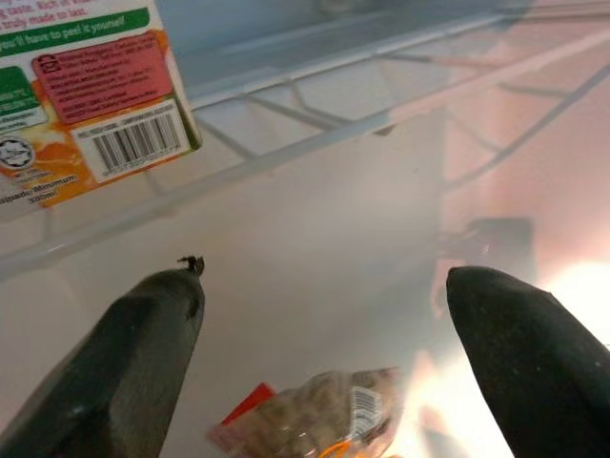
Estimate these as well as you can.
Question: Guess how far the spot at (491, 347) is from the lens. Measure in mm. Return JSON.
Answer: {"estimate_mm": 78}

Question: The juice carton located at (82, 86) is how far from the camera? Measure in mm. Return JSON.
Answer: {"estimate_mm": 106}

Question: Find out if the spot at (16, 32) is farther than 42 mm from the camera
Return JSON.
Answer: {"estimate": true}

